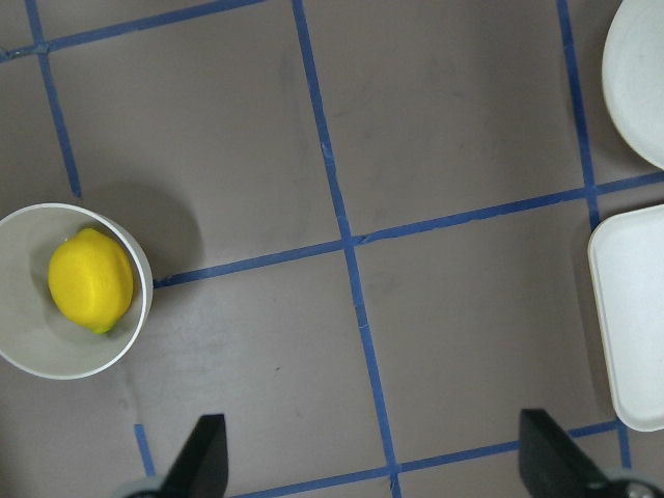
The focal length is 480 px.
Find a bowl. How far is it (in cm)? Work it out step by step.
Location: (30, 352)
Edge pixels: (76, 206), (76, 378)
Size in pixels = 378 - 206 = 172 px
Real size ≈ 15.0 cm
Distance from the camera = focal length × real size / size in pixels = 480 × 15.0 / 172 = 41.9 cm
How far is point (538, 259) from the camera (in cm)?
47.1
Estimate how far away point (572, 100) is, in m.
0.451
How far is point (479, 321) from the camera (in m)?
0.479
